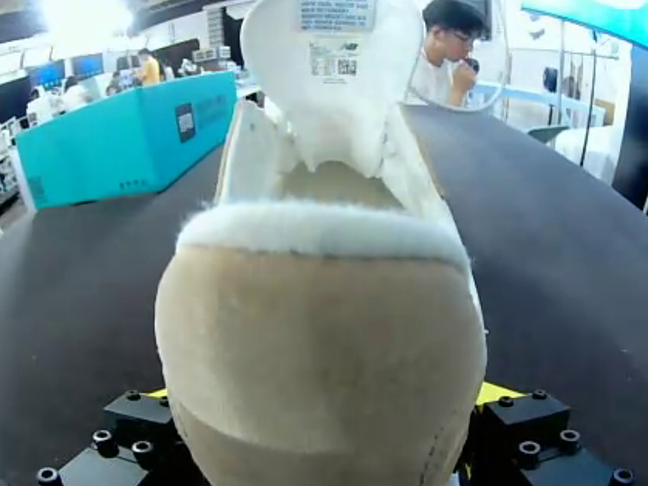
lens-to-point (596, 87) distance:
77.1 in.
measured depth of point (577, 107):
67.9 in.
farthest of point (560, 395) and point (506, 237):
Point (506, 237).
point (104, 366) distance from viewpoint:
6.1 in.
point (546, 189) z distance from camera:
13.3 in.
